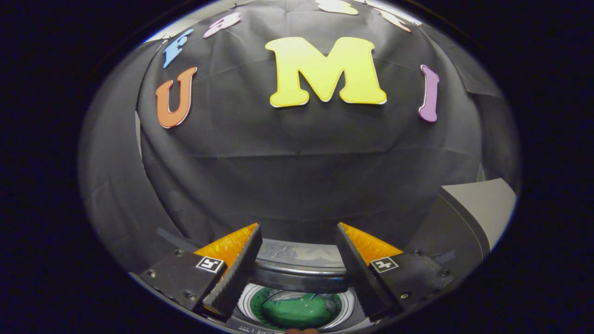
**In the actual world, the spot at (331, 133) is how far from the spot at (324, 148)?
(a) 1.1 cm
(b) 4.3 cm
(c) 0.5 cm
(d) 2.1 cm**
b

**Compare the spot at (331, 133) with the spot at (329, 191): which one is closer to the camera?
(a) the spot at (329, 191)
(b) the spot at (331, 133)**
b

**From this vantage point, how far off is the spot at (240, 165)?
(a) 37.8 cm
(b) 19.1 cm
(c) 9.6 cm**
a

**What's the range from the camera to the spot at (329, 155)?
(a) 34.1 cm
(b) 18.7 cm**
a

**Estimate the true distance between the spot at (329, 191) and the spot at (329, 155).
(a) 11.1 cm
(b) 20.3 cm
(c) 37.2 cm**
a

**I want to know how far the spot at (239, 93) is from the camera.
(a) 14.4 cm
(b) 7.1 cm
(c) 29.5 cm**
c

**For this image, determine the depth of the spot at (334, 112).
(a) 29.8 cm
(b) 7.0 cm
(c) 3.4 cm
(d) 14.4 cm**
a

